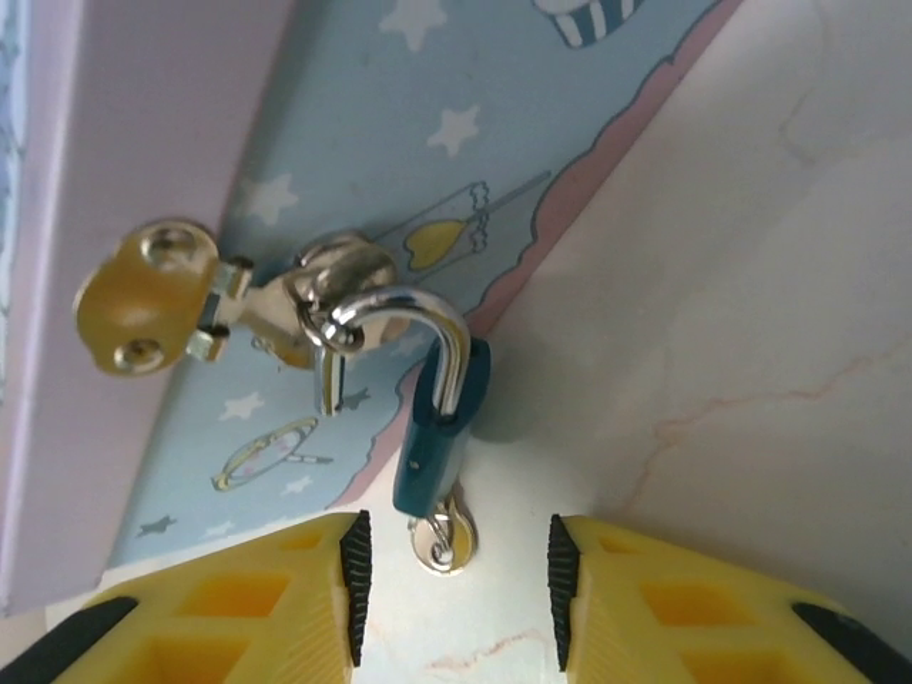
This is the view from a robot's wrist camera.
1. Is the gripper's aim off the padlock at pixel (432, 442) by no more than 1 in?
yes
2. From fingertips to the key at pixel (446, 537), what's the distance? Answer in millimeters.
roughly 29 mm
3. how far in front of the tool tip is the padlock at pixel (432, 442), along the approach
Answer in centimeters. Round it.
roughly 1 cm
